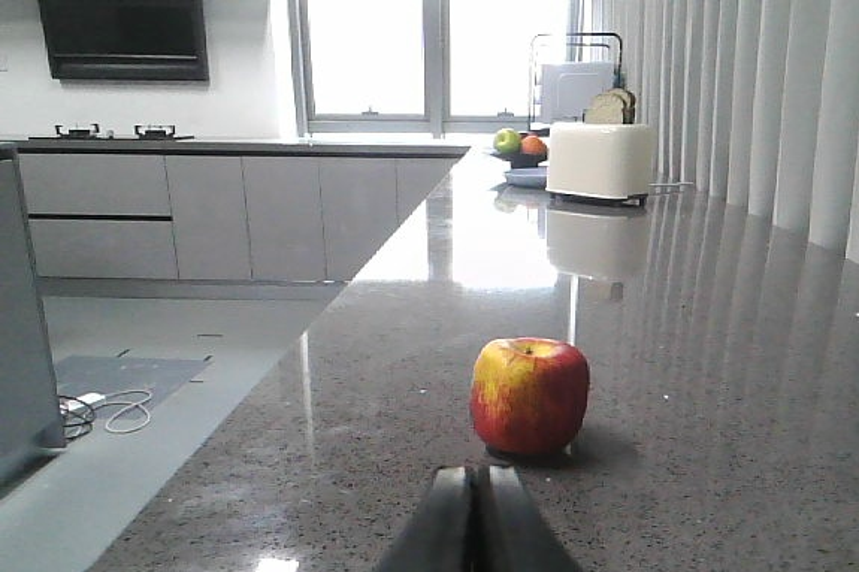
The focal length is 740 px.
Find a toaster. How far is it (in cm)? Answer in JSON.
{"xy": [601, 160], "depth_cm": 162.3}
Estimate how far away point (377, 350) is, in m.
0.632
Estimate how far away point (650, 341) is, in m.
0.653
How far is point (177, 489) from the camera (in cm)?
39.6
